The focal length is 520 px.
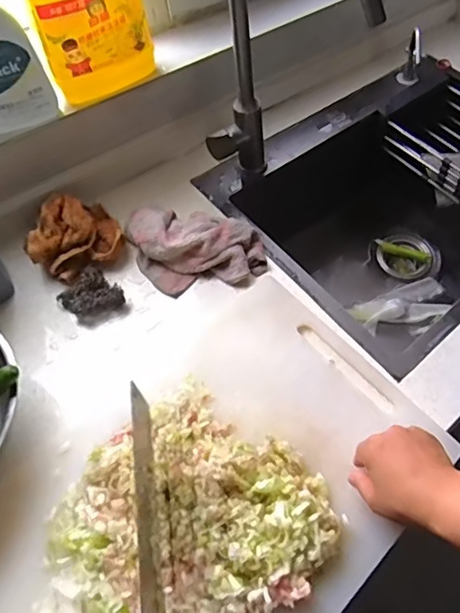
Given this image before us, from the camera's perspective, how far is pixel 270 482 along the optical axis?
1.859 ft

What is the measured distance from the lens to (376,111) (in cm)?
95.7

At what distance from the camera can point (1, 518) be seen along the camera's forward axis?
629mm

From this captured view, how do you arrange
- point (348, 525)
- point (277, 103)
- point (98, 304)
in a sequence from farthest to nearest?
point (277, 103) > point (98, 304) > point (348, 525)

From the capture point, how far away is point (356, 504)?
56.7cm

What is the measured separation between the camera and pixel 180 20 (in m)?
0.868

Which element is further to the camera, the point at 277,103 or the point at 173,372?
the point at 277,103

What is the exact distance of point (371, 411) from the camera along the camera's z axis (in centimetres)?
63.2

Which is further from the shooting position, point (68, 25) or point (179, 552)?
point (68, 25)

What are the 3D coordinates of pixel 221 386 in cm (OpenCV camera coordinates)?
(-0.3, 8.9, 65.5)

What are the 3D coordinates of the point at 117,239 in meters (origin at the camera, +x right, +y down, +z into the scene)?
(-0.153, -0.102, 0.777)

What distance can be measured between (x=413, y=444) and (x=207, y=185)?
0.542m

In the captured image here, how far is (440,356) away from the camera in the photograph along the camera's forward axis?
2.169 ft

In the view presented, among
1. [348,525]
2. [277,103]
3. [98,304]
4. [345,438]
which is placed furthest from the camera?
[277,103]

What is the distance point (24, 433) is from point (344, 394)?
0.369 meters

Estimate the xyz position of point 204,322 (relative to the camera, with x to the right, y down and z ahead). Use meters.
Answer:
(-0.027, 0.016, 0.716)

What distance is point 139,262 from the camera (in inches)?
30.73

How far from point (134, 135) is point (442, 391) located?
681 mm

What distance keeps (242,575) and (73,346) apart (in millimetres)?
347

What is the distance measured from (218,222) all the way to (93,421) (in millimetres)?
299

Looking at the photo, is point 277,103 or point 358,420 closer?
point 358,420

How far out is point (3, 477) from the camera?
655 millimetres

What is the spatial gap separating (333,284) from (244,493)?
1.720 ft
